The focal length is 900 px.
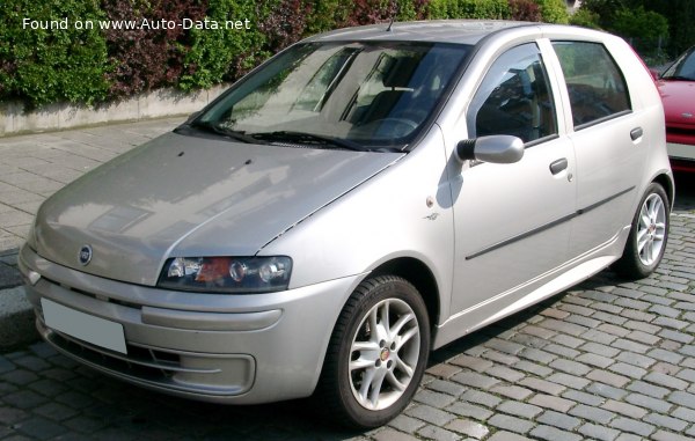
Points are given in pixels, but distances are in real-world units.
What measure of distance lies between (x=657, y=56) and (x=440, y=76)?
22.7 metres

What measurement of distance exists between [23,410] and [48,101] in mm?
6019

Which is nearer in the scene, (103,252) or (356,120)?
(103,252)

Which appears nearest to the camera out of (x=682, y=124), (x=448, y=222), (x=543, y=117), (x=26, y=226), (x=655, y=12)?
(x=448, y=222)

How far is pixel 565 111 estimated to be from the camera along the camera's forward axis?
5.04 m

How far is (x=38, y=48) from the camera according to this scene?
9094 mm

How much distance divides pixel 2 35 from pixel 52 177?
2.10m

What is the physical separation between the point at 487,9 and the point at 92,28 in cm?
877

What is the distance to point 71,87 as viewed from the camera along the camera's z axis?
9539mm

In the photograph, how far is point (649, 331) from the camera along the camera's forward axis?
17.0ft

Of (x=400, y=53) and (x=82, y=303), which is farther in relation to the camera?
(x=400, y=53)

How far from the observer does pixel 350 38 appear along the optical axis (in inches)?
202

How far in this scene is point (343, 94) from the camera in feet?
15.2

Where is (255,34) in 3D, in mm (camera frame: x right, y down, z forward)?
(-1173, -2375, 11414)

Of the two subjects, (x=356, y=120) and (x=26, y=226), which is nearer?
(x=356, y=120)

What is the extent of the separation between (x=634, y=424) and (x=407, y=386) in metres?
1.04

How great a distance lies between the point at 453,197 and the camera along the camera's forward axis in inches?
163

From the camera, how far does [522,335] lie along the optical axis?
5.09 m

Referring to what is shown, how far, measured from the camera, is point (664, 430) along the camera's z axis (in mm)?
3992

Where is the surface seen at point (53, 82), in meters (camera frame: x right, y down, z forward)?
(-3.06, -1.43, 9.33)

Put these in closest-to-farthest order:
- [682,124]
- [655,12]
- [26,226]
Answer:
1. [26,226]
2. [682,124]
3. [655,12]

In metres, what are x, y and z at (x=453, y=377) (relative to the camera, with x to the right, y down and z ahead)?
(0.53, 0.79, 4.48)

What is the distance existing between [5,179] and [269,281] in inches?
186
